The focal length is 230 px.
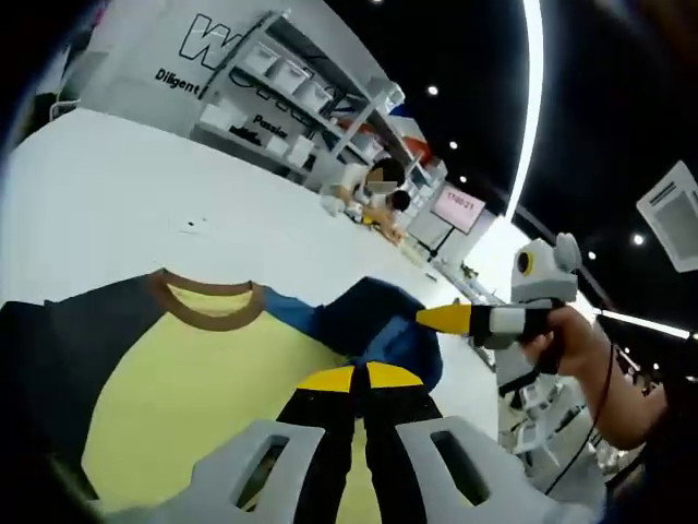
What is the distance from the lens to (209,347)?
0.540 ft

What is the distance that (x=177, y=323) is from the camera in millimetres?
155

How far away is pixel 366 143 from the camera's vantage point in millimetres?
2689

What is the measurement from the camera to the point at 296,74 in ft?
4.83

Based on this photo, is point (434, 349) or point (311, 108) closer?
point (434, 349)

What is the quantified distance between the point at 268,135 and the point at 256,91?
60.4 centimetres

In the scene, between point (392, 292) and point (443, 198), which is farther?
point (443, 198)

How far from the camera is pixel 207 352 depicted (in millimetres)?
160

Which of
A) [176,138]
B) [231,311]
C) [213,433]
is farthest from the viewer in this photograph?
[176,138]

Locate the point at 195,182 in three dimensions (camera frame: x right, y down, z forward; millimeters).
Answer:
(-340, -170, 390)

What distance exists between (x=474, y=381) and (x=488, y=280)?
201.82 inches

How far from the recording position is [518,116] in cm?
202.6

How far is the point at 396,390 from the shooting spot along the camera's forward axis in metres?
0.08

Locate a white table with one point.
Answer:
(109, 186)

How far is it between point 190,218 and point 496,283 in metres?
5.58

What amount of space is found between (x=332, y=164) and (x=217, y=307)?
5.708 ft

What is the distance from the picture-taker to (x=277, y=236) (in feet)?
1.49

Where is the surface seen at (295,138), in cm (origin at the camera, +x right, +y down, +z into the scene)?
(-62.2, -130.0, 212.7)
